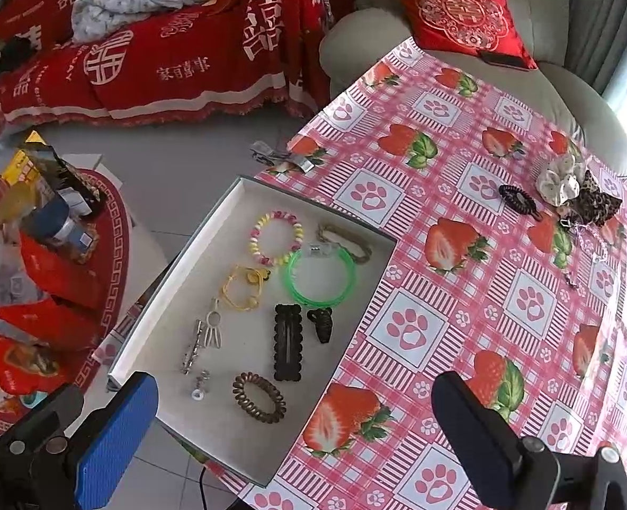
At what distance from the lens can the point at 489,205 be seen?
1.342ft

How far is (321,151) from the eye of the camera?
463 millimetres

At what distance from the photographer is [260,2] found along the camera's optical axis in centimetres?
73.8

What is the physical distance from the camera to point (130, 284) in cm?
61.1

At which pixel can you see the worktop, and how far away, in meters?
(435, 292), 0.359 meters

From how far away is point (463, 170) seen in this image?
1.435 ft

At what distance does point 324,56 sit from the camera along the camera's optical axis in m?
0.74

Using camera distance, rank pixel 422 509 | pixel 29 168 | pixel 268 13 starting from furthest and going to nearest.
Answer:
pixel 268 13 → pixel 29 168 → pixel 422 509

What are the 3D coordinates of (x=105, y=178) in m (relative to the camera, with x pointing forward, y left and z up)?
(0.732, 0.554, 0.217)

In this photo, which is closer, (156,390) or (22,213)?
(156,390)

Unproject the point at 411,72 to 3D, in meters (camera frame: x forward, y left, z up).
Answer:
(0.548, -0.194, 0.360)

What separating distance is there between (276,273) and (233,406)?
15.5cm

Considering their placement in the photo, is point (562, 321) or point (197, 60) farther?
point (197, 60)

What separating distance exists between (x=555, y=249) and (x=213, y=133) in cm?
123.0

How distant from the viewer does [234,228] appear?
1.308ft

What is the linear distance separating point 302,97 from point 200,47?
40.1 cm

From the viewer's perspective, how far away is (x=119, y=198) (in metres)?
0.70

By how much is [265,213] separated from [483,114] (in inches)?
17.24
